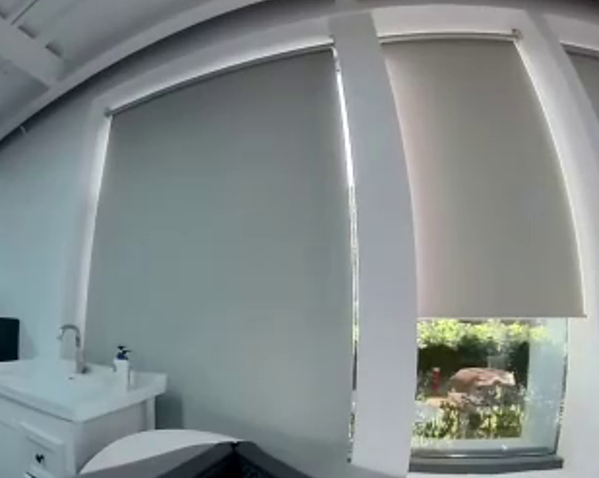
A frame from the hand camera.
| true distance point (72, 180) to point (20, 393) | 134 cm. |
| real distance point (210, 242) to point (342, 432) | 104 cm. |
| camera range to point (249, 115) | 153 cm. |
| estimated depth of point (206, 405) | 114 cm. |
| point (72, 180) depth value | 151 cm. |
